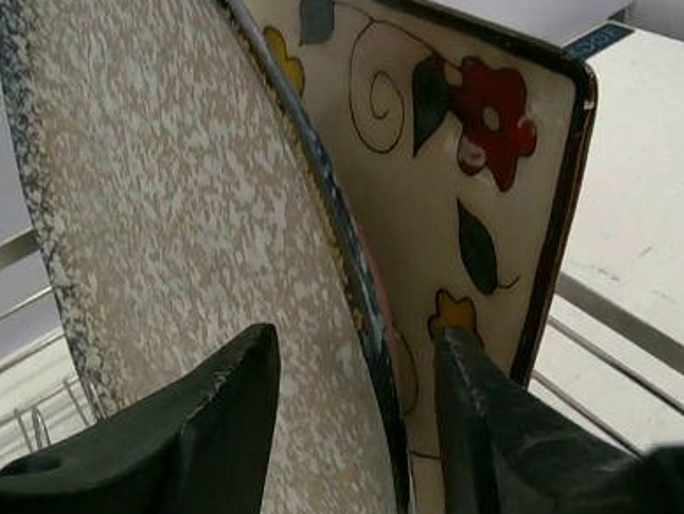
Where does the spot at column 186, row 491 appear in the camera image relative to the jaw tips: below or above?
Below.
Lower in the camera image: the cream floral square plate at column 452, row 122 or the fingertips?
The fingertips.
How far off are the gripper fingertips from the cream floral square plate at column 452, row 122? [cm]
Approx. 10.1 cm.
